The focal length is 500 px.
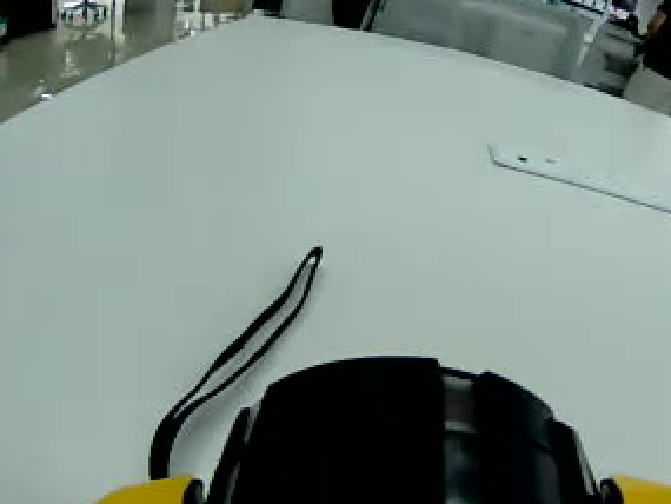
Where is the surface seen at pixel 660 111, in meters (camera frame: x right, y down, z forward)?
(1.945, -0.880, 2.473)

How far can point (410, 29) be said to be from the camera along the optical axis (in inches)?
38.74

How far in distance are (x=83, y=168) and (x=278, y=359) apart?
21.9 centimetres

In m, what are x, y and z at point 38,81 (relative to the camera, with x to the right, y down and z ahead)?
(-1.941, -1.062, 2.638)

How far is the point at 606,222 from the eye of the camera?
359 mm

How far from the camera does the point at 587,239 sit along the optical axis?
12.99 inches

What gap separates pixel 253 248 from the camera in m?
0.267

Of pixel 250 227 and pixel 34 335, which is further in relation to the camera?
pixel 250 227

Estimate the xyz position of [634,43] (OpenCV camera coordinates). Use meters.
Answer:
(1.863, -1.371, 2.566)

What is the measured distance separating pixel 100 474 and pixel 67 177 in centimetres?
22.7

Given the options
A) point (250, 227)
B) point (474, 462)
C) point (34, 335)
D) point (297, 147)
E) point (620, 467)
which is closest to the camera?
point (474, 462)

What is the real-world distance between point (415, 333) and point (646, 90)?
9.917 ft

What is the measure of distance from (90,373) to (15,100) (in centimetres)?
296.4

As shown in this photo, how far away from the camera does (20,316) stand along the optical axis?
19.7cm

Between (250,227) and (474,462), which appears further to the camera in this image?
(250,227)

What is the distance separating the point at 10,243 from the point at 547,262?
0.325 m

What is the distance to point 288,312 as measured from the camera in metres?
0.229

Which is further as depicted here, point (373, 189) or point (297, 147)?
point (297, 147)

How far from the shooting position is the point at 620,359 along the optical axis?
22.3 centimetres

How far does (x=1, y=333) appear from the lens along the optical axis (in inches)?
7.35

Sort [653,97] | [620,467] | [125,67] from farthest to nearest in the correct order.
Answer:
[653,97], [125,67], [620,467]

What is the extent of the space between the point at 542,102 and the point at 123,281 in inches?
25.55

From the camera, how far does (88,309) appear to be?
210 millimetres
